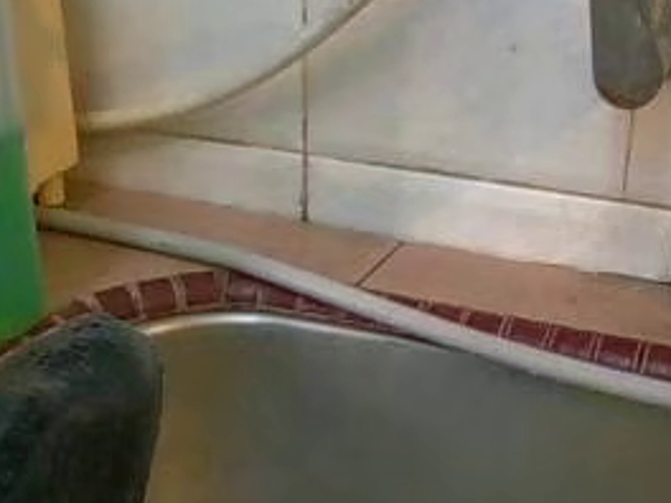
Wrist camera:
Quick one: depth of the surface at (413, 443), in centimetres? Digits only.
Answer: 43.7
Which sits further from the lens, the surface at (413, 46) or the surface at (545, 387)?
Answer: surface at (413, 46)
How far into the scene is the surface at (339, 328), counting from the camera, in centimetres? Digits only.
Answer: 43.6
